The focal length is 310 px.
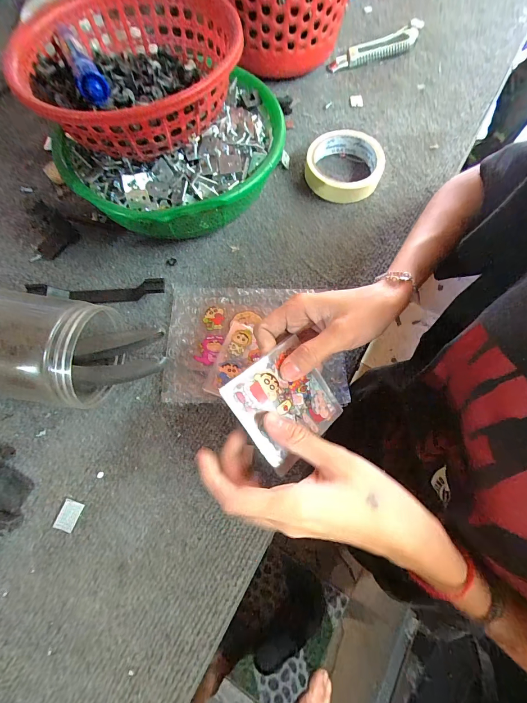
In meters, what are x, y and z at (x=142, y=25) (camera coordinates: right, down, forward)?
(-0.127, -0.342, 0.328)

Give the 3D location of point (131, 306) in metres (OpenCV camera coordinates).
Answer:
(-0.142, -0.048, 0.335)

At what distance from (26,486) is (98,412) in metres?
0.081

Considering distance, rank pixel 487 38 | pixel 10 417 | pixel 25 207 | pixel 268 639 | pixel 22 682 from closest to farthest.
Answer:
pixel 22 682
pixel 10 417
pixel 25 207
pixel 487 38
pixel 268 639

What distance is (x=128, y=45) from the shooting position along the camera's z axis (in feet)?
1.076

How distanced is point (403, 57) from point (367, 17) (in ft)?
0.371

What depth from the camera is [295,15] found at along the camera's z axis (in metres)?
0.383

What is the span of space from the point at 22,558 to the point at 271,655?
1.122 metres

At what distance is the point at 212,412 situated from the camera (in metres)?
0.296

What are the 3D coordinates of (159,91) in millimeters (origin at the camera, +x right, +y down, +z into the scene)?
(-93, -231, 279)

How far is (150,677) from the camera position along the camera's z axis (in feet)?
0.748

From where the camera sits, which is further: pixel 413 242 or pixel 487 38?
pixel 487 38

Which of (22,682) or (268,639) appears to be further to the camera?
(268,639)

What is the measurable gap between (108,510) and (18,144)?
48.2 centimetres

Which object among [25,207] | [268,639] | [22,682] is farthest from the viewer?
[268,639]

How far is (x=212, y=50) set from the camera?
12.42 inches

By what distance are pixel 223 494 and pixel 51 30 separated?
1.428ft

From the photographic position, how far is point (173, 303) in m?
0.333

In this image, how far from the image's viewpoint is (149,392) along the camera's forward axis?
0.993ft

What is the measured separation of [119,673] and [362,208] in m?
0.491

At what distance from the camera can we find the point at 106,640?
236mm

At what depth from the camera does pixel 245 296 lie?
336 mm

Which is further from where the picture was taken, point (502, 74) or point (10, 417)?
point (502, 74)
